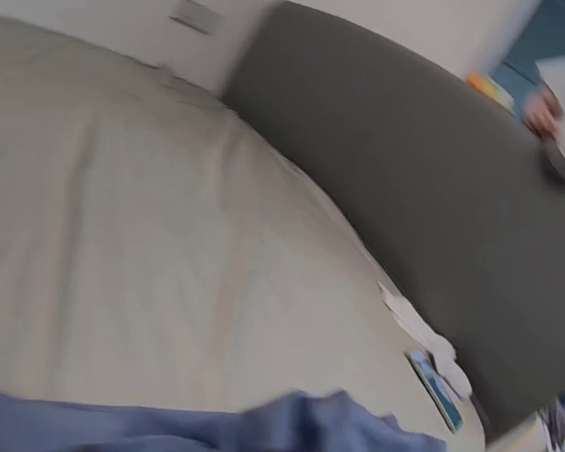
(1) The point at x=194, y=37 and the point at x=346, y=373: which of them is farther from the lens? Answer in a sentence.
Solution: When the point at x=194, y=37 and the point at x=346, y=373 are compared by camera distance, the farther is the point at x=194, y=37.
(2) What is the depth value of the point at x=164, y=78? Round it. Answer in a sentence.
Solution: The point at x=164, y=78 is at a depth of 114 cm.
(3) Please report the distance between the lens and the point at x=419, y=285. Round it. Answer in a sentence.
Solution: The depth of the point at x=419, y=285 is 81 cm.
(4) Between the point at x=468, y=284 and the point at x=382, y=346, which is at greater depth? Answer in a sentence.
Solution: Out of the point at x=468, y=284 and the point at x=382, y=346, the one further from the camera is the point at x=468, y=284.
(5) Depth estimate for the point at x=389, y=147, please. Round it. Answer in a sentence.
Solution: The z-distance from the camera to the point at x=389, y=147 is 92 cm.
